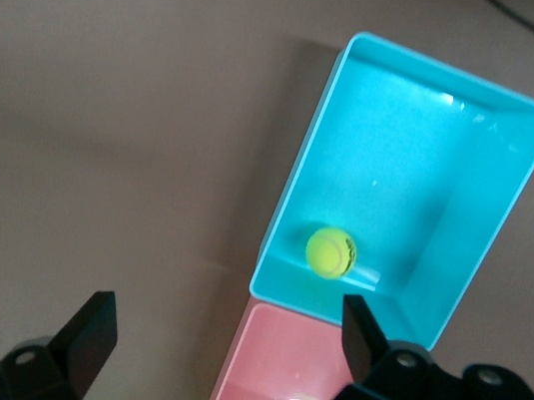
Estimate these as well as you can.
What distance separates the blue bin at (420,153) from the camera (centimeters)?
51.5 centimeters.
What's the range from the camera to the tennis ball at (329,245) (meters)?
0.494 meters.
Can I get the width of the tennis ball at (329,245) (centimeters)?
6.4 centimeters.
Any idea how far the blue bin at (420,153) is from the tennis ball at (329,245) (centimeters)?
17.4 centimeters.
